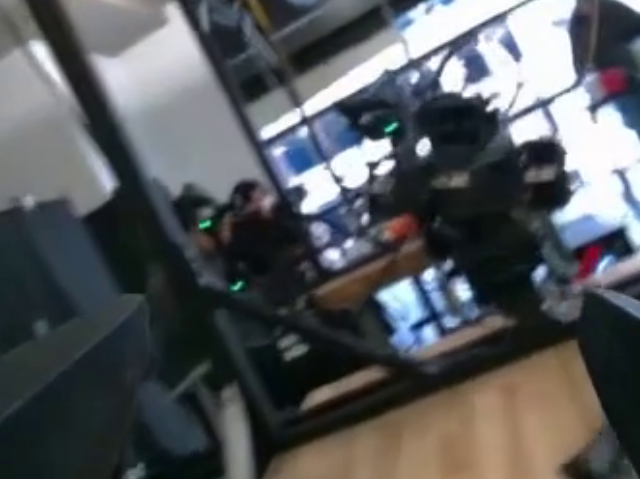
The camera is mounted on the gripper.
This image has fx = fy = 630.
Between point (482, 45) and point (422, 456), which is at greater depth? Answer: point (482, 45)
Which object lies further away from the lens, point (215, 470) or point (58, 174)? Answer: point (58, 174)
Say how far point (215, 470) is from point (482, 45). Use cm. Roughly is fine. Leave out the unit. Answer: 363
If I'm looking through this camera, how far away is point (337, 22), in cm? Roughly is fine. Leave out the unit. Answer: 410
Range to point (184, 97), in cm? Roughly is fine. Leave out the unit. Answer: 389
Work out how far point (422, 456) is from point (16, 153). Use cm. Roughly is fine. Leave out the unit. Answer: 378
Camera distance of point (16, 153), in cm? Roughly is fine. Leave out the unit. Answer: 378
